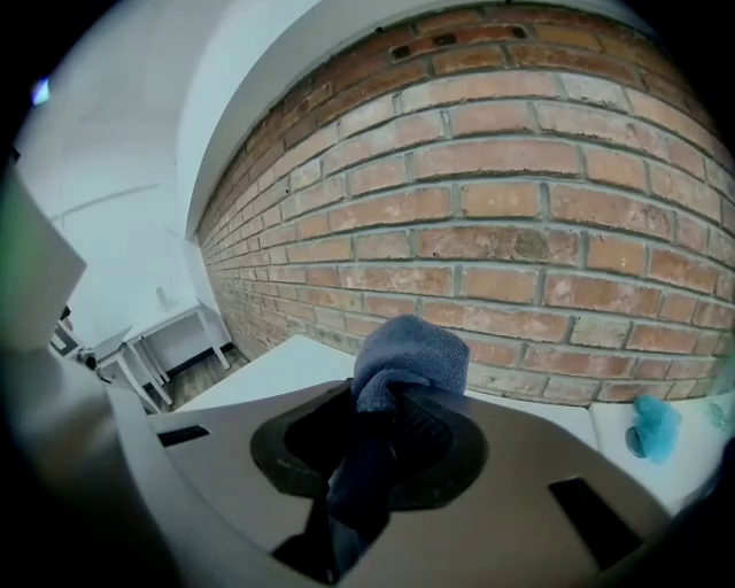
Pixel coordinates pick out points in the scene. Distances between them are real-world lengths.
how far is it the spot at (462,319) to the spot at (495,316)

Approx. 5.2 centimeters

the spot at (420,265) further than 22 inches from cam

No

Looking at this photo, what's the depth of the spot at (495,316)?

Approx. 22.8 centimeters

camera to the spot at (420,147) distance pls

Approx. 20.2 centimeters

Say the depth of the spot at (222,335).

Approx. 171.0 centimeters

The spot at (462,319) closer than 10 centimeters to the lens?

No

